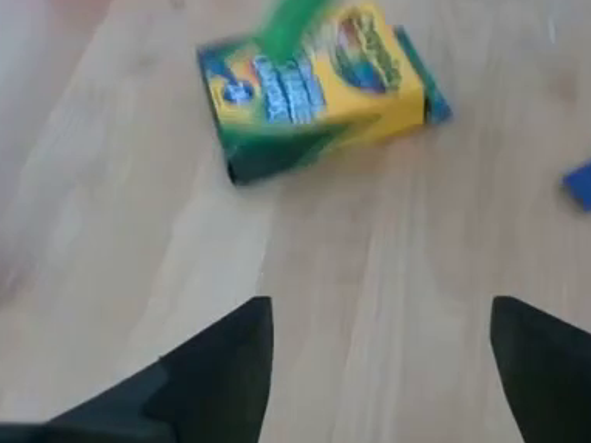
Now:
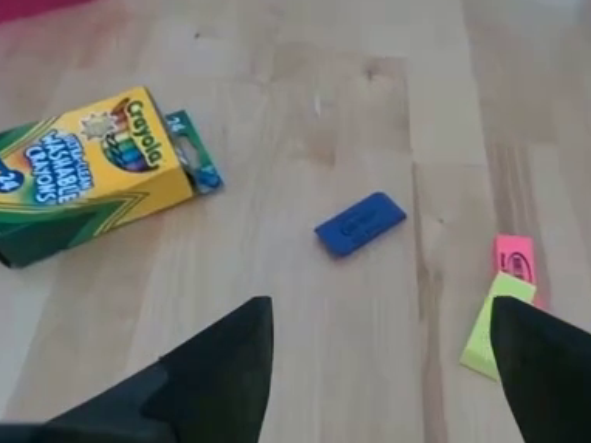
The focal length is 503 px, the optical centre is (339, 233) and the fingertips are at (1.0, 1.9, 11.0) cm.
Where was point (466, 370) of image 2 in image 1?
out of view
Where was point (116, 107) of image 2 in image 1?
[343, 17]
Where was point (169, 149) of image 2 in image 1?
[408, 68]
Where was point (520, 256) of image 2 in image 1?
out of view
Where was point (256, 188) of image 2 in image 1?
[486, 121]
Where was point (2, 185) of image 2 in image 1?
[232, 94]
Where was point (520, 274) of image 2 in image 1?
out of view
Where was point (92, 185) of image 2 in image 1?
[323, 102]
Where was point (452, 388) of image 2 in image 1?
out of view
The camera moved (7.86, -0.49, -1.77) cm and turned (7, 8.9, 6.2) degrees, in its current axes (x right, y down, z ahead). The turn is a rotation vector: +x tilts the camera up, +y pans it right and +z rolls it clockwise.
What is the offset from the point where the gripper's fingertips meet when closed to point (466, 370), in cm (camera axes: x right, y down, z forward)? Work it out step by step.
Same point in image 1: out of view, so can't triangulate
Estimated depth ~ 23.7 cm
Right of the camera = (x - centre x) * depth / focal length = (466 - 339) * 23.7 / 503 = 6.0 cm
Down from the camera = (y - centre y) * depth / focal length = (370 - 233) * 23.7 / 503 = 6.5 cm
From the fingertips = (right, down, depth) - fingertips = (6.0, 6.5, 23.7) - (1.0, 1.9, 11.0) = (5.0, 4.6, 12.7) cm
Is that point where the fingertips would close? no
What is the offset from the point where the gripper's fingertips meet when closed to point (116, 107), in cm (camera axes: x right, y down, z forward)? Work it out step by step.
Same point in image 1: (343, 17)
Lens distortion: small
With the camera's turn undone = (343, 17) rotated by (-7, -8.9, -6.2) degrees = (246, 89)
Shift in x = 246 - 116 = 130 px
Pixels from centre = 246 - 339 = -93 px
Depth = (focal length * move right - pixels from centre * move ahead) / shift = (503 * 7.86 - (-93) * (-1.77)) / 130 = (3953.58 - 164.61) / 130 = 3788.97 / 130 = 29.1 cm
Right of the camera = (x - centre x) * depth / focal length = (116 - 339) * 29.1 / 503 = -12.9 cm
Down from the camera = (y - centre y) * depth / focal length = (107 - 233) * 29.1 / 503 = -7.3 cm
From the fingertips = (right, down, depth) - fingertips = (-12.9, -7.3, 29.1) - (1.0, 1.9, 11.0) = (-13.9, -9.2, 18.1) cm
Is that point where the fingertips would close? no
